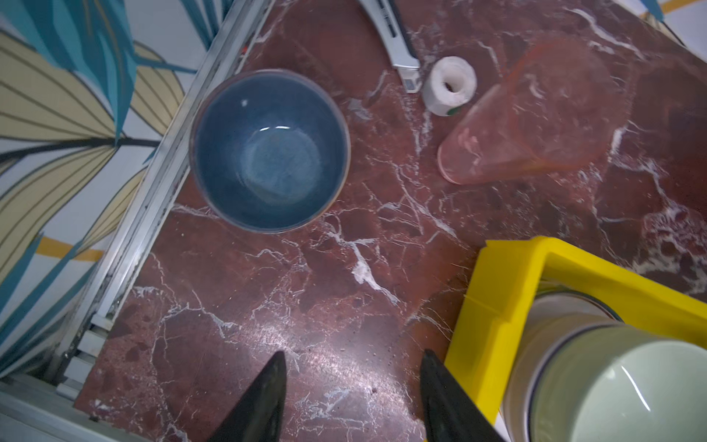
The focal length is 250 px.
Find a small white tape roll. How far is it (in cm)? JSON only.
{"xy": [450, 85], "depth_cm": 29.2}
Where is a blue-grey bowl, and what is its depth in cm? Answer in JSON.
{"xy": [271, 144], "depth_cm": 28.5}
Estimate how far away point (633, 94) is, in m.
0.34
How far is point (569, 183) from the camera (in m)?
0.32
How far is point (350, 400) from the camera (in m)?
0.29
